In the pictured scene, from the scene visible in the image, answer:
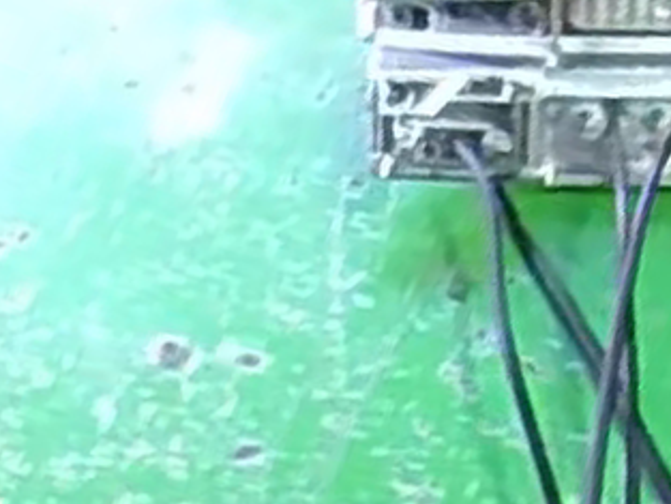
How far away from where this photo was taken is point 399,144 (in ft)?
0.883

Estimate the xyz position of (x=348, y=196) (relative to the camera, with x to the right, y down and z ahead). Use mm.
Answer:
(2, -9, 281)

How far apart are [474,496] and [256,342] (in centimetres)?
4.4

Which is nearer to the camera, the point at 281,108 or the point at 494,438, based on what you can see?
the point at 494,438

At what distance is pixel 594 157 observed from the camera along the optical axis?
277mm

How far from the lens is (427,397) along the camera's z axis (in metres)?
0.249

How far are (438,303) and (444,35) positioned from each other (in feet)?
0.161

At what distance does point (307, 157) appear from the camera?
290 millimetres

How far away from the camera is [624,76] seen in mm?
282

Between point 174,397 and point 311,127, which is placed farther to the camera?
point 311,127

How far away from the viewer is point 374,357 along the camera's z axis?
256mm

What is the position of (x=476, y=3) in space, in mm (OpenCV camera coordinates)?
(24, -41, 285)

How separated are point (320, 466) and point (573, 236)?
0.059 metres

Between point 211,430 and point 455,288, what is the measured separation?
0.045 meters

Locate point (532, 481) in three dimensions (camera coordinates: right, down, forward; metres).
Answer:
(0.028, 0.032, 0.237)

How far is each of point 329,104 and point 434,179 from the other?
0.031 metres

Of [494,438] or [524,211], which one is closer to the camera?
[494,438]

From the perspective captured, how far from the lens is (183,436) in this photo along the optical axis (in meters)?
0.249

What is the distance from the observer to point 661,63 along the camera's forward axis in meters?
0.285

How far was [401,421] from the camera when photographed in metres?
0.247
